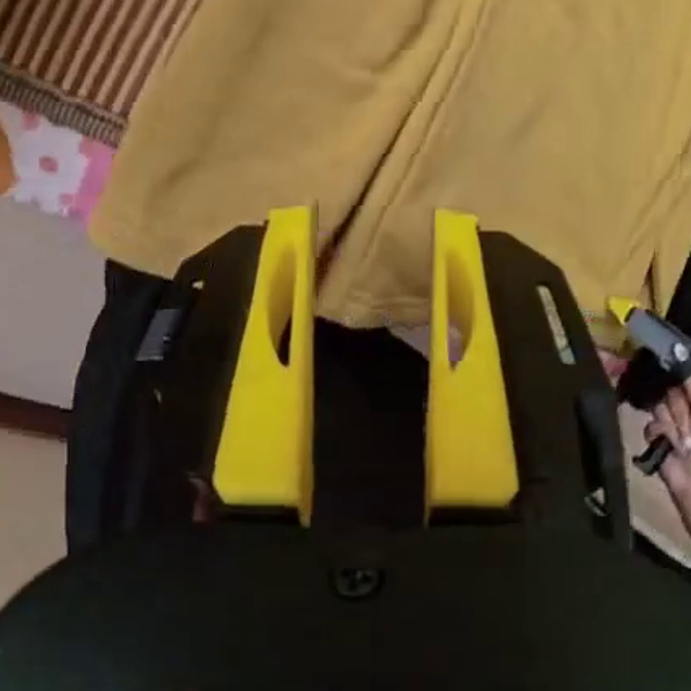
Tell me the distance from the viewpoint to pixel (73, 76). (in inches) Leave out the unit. 7.2
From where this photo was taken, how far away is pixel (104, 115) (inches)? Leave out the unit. 7.9
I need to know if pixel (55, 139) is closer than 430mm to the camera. yes
